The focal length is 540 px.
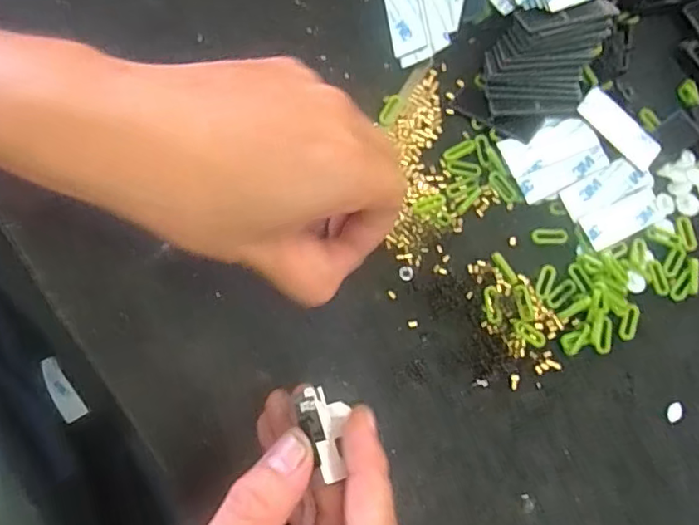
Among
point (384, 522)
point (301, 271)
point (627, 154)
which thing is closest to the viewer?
point (384, 522)

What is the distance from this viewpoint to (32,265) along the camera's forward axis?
0.279m

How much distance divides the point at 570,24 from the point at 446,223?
0.132 metres

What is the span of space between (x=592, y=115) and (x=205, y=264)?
223 mm

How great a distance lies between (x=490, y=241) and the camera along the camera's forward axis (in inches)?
11.57

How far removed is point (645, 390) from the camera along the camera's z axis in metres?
0.282

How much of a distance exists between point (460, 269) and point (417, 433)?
0.087 metres

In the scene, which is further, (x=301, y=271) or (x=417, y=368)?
(x=417, y=368)

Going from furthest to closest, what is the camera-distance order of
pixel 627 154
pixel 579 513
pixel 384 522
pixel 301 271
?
1. pixel 627 154
2. pixel 579 513
3. pixel 301 271
4. pixel 384 522

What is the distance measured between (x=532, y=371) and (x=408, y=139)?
0.142m

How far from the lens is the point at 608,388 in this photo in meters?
0.281

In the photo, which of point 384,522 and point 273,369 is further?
point 273,369

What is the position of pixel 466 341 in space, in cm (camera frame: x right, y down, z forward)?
(6.1, 4.1, 28.1)

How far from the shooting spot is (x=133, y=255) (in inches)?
11.09

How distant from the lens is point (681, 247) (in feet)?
0.970

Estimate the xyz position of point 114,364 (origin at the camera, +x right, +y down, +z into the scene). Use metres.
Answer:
(-0.119, 0.051, 0.274)

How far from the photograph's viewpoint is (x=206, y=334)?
27.8cm

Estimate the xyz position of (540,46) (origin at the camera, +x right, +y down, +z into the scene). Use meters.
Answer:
(0.106, -0.120, 0.299)

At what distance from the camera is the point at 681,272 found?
0.960 feet

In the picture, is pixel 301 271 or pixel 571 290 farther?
pixel 571 290

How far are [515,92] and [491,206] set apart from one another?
0.064 m

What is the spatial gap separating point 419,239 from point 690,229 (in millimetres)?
151

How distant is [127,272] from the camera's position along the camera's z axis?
281mm
